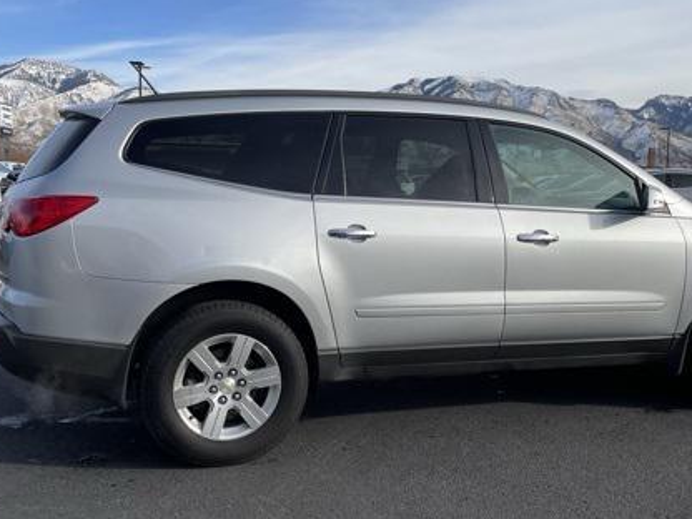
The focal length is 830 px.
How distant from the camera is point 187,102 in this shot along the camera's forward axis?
13.6 feet

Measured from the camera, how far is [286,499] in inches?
142

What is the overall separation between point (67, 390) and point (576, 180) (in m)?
2.82

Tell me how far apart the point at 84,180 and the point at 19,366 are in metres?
0.92

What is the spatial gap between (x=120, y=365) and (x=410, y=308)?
140 centimetres

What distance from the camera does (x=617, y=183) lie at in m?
4.58

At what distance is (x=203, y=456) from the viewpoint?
3.90 m

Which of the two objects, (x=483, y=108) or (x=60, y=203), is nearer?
(x=60, y=203)

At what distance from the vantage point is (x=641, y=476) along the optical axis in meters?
3.80

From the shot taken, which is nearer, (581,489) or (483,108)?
(581,489)

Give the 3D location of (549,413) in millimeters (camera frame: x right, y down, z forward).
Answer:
(1174, 886, 4755)

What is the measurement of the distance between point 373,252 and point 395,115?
0.79 meters

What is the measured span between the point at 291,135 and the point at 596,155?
1709mm

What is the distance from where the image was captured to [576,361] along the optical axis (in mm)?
4513

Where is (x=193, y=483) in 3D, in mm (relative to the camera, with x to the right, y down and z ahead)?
(-686, 1010, 3788)

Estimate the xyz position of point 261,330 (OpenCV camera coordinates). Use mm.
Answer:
(-393, 332, 3921)

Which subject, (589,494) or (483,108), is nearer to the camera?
(589,494)

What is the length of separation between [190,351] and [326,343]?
2.16ft

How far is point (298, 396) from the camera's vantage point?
3.99 m

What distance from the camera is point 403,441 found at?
14.1 feet

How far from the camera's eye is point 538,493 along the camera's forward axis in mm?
3632
